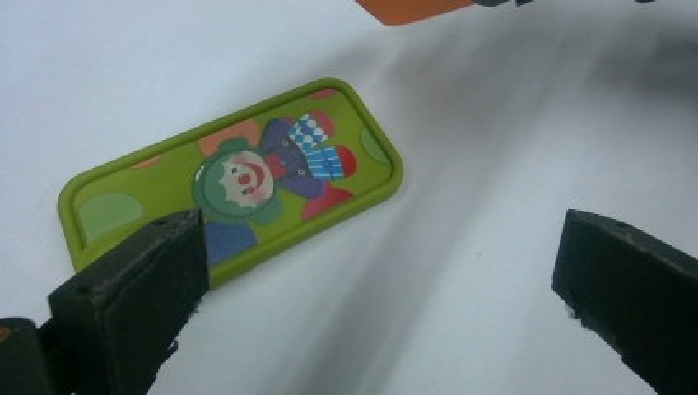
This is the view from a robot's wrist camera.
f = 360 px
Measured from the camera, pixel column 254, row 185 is 0.17 metres away.
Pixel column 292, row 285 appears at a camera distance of 0.16 metres.
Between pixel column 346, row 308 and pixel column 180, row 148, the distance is 0.11 metres.
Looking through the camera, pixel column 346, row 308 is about 0.16 metres away.
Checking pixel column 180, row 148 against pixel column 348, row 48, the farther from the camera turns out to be pixel column 348, row 48.
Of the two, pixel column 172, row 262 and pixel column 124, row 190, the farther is pixel column 124, row 190.
